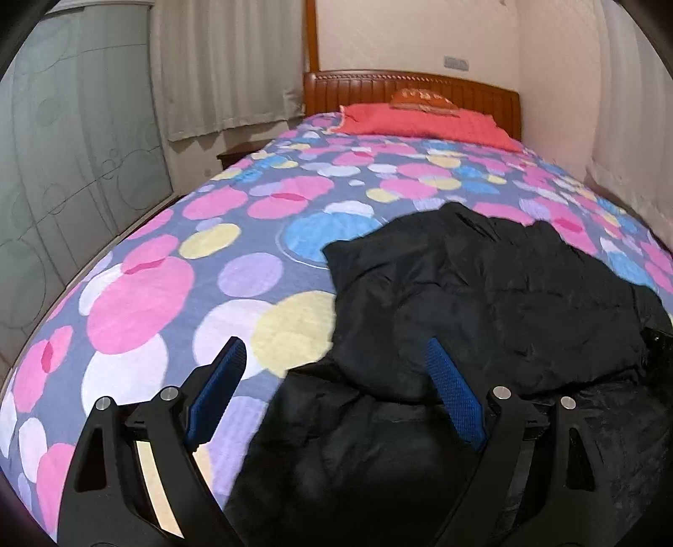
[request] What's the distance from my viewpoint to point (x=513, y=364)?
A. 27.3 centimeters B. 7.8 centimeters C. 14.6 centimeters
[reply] C
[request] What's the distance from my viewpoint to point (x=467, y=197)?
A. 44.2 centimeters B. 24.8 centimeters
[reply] A
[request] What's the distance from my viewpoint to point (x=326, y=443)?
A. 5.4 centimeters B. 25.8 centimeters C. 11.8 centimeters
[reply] C
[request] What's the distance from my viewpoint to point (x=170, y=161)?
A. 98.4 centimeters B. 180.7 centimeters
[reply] B
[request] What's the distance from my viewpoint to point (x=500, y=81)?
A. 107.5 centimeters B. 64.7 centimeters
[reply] A
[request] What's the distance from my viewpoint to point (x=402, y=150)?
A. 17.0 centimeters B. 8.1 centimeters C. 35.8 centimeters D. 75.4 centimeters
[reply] D
